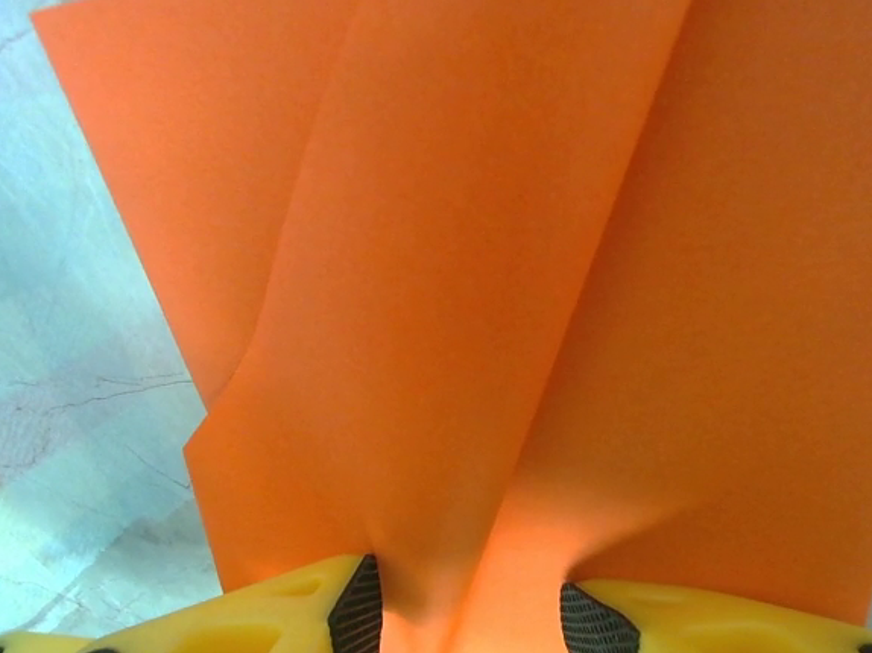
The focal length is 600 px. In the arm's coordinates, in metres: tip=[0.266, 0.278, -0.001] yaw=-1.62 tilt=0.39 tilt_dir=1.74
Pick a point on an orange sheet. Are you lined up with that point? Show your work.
Orange sheet: pixel (520, 331)
Where the gripper would land: (487, 585)
Gap right in the picture ≈ 0.006 m
Gap up in the picture ≈ 0.046 m
Picture right, in the arm's axes = (cos(yaw), sin(yaw)) = (cos(-1.62), sin(-1.62)) = (-0.049, -0.999)
Picture up, in the arm's axes = (-sin(yaw), cos(yaw)) = (0.999, -0.049)
Move = gap right × picture right + gap up × picture up = 0.006 × (-0.049, -0.999) + 0.046 × (0.999, -0.049) = (0.046, -0.008) m
Goal = tip + move = (0.266, 0.278) + (0.046, -0.008) = (0.312, 0.270) m
Distance to move = √(0.046² + (-0.008)²) = 0.047 m
Lined up (within 0.02 m)? 0.047 ≥ 0.02, so no
